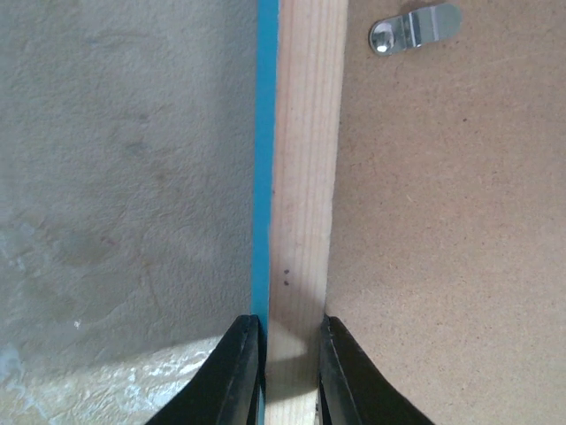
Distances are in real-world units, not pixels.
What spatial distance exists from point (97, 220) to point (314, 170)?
54 millimetres

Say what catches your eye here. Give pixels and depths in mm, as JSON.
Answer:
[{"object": "table", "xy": [133, 177], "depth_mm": 84}]

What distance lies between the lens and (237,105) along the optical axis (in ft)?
0.282

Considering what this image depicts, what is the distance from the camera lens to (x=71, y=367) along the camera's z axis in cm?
9.2

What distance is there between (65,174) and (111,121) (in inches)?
0.65

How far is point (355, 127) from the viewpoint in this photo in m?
0.086

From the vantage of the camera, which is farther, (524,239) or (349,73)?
(524,239)

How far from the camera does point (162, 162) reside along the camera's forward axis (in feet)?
0.278

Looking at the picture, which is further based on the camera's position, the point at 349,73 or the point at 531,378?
the point at 531,378

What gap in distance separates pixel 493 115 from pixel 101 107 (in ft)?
0.326

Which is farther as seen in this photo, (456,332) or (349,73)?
(456,332)

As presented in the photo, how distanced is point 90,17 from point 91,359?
8.5 cm

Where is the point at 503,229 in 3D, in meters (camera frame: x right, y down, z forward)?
(0.067, 0.005, 0.104)

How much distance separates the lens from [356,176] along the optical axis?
8.9 centimetres

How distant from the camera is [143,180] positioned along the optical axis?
8.5 cm

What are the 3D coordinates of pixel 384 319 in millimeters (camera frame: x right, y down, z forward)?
(30, 32, 103)

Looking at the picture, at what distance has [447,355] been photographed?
113 mm

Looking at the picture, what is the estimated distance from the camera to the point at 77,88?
2.99 inches
